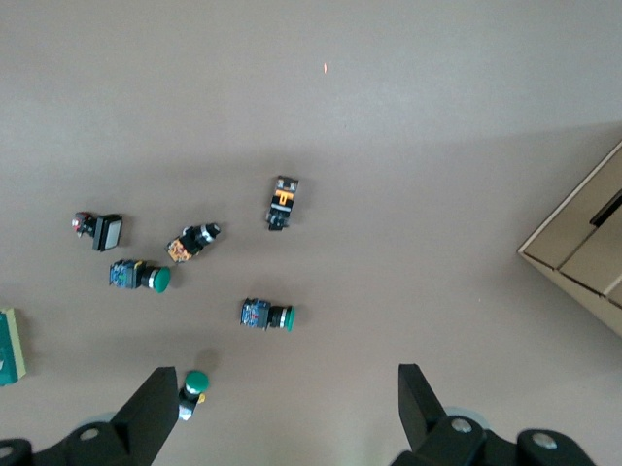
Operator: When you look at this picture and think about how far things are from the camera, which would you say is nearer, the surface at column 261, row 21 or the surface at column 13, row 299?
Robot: The surface at column 261, row 21.
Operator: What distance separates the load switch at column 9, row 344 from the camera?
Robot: Roughly 573 mm.
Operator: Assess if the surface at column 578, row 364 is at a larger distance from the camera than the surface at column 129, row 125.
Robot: Yes.
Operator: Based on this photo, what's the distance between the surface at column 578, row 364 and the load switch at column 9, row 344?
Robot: Roughly 904 mm.
